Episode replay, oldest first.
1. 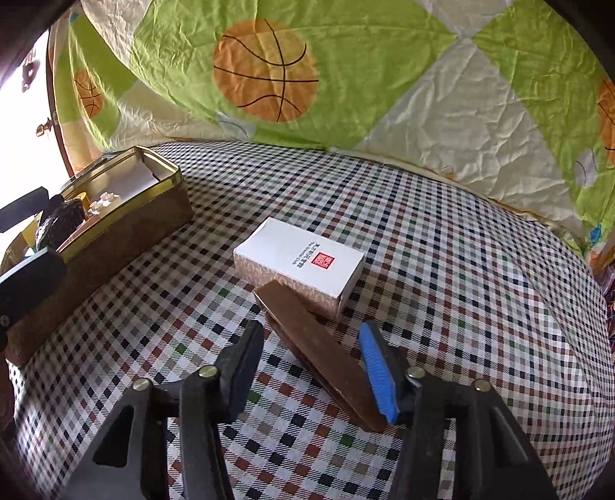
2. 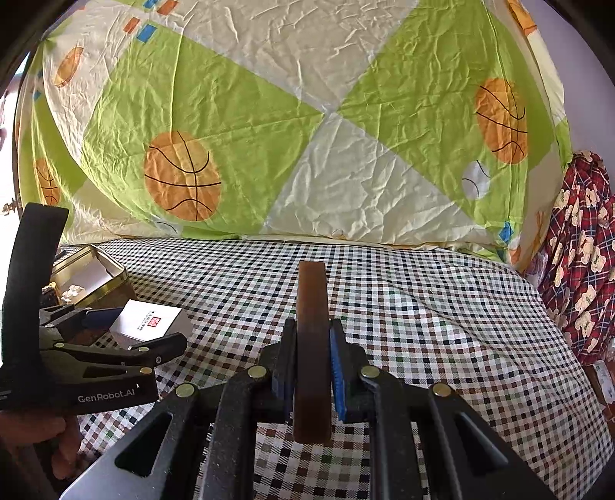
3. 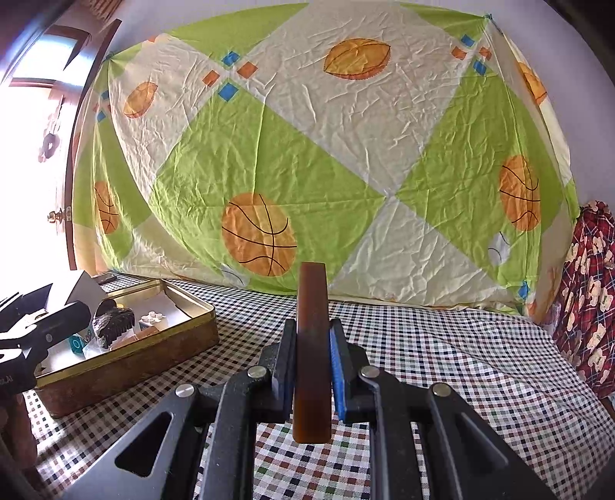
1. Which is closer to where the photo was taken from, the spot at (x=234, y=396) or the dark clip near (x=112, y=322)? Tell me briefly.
Closer: the spot at (x=234, y=396)
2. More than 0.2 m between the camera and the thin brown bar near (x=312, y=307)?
No
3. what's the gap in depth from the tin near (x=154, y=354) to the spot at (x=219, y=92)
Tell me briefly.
0.163 m farther.
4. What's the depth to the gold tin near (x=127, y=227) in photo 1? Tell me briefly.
It's roughly 0.153 m from the lens.
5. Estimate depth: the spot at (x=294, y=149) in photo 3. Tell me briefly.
Roughly 0.390 m from the viewpoint.
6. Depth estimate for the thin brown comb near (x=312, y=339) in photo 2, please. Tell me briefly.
Roughly 0.106 m.
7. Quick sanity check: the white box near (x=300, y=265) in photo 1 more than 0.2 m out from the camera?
No
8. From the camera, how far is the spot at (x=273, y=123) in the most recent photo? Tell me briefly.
Close to 0.383 m.
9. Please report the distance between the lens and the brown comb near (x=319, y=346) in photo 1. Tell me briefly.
0.108 m or so.
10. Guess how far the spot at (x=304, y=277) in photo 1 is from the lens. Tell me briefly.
Roughly 0.133 m from the viewpoint.
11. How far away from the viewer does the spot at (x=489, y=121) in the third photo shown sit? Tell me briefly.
The camera is 0.309 m from the spot at (x=489, y=121) in the third photo shown.
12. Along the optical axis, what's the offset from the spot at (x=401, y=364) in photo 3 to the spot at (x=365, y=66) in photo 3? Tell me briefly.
Around 0.059 m deeper.
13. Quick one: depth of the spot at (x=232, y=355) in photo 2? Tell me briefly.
Approximately 0.195 m.
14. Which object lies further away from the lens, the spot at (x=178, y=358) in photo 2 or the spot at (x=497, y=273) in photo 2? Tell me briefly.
I'd go with the spot at (x=497, y=273) in photo 2.
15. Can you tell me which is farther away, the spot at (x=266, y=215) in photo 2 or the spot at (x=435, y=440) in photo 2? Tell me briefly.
The spot at (x=266, y=215) in photo 2 sits farther back.
